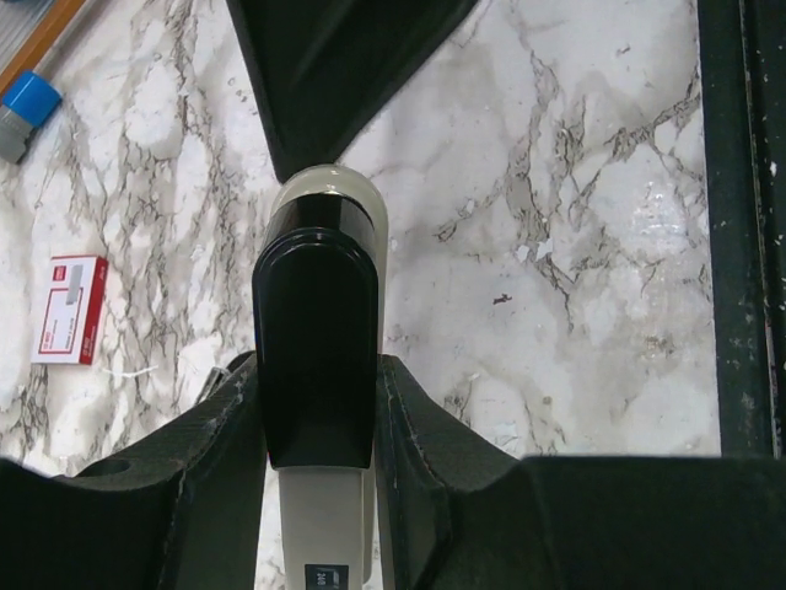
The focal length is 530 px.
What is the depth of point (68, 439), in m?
0.321
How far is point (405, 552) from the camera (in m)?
0.093
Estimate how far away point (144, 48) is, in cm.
38.8
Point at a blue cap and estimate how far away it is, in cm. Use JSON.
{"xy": [30, 98], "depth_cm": 37.9}
